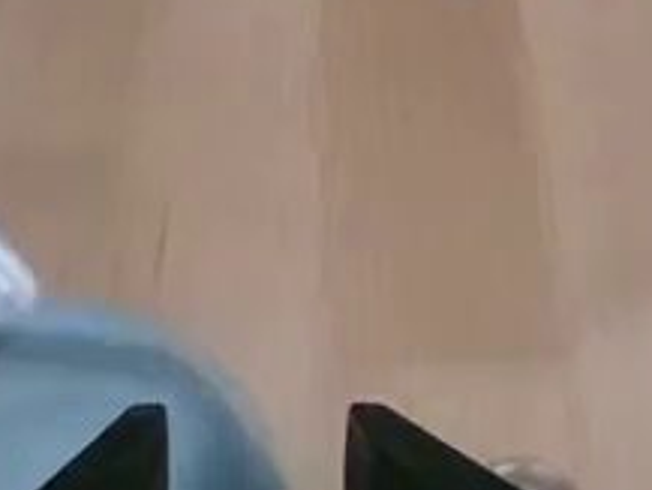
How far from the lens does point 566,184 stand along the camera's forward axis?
0.708 ft

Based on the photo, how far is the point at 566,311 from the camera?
7.83 inches

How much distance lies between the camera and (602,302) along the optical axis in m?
0.200

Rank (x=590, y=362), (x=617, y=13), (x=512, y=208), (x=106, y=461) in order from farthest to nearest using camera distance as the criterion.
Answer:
(x=617, y=13)
(x=512, y=208)
(x=590, y=362)
(x=106, y=461)

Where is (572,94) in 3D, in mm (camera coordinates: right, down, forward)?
(54, -33, 230)

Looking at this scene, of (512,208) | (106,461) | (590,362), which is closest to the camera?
(106,461)

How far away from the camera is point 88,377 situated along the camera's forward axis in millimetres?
126

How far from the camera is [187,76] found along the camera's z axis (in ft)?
0.814

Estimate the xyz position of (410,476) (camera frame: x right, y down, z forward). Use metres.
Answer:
(0.007, 0.020, 0.087)

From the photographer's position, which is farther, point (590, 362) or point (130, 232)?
point (130, 232)

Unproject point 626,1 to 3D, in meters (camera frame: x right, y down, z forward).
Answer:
(0.069, -0.057, 0.244)

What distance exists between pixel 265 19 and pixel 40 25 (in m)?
0.065

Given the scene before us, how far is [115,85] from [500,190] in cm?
10.1

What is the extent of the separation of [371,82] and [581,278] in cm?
7.0

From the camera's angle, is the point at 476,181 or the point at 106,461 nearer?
the point at 106,461

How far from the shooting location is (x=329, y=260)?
212 mm

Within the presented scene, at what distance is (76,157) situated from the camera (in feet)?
0.778

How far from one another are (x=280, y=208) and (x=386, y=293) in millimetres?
32

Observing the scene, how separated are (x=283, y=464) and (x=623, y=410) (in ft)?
0.205

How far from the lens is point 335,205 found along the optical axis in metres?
0.220

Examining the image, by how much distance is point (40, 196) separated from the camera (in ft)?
0.759

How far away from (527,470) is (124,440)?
0.108 meters
